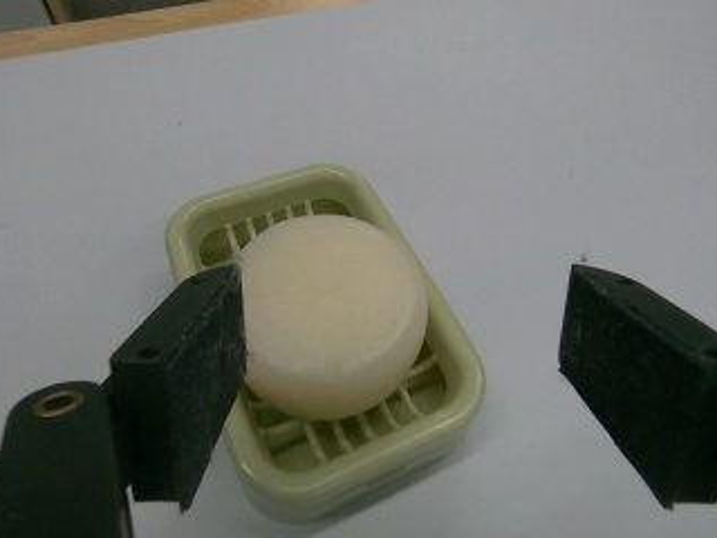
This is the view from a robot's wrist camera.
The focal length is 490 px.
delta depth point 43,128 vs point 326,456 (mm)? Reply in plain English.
Around 100 millimeters deeper.
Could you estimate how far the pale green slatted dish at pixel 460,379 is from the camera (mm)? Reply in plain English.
About 160 millimeters from the camera.
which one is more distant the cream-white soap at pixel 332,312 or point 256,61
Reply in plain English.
Looks like point 256,61.
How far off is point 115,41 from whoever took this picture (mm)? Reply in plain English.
It's about 308 millimeters away.
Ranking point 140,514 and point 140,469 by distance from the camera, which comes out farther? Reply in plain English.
Point 140,514 is the more distant one.
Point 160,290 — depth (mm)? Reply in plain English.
The depth is 204 millimeters.
